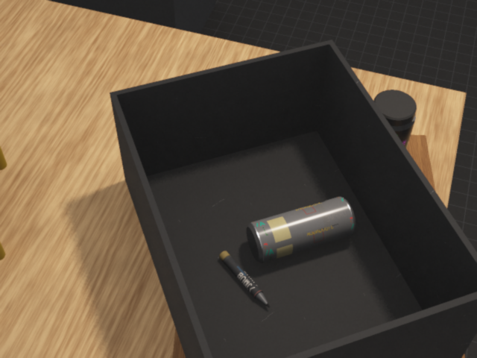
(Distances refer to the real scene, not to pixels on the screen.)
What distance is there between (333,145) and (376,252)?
17.3 centimetres

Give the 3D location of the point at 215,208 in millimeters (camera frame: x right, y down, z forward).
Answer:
(-31, 40, 963)

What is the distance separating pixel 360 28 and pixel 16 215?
5.406 ft

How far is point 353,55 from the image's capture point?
2.258m

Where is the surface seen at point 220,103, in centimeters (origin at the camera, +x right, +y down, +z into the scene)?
(-2.3, -10.1, 93.8)

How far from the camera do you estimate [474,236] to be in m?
1.826

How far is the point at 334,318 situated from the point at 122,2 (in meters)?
1.440

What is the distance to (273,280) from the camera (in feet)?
2.934

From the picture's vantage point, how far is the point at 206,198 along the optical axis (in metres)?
0.974

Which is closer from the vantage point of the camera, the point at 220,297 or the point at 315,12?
the point at 220,297

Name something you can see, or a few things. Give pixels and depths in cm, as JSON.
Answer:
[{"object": "marker", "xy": [243, 277], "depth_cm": 88.1}]

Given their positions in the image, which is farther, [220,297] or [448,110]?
[448,110]

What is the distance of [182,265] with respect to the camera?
35.67 inches

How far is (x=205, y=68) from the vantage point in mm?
1145

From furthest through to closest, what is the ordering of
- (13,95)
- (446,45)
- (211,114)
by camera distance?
1. (446,45)
2. (13,95)
3. (211,114)

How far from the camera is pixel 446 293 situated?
79.7 centimetres

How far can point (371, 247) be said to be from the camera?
927 mm

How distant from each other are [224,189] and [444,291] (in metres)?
0.333
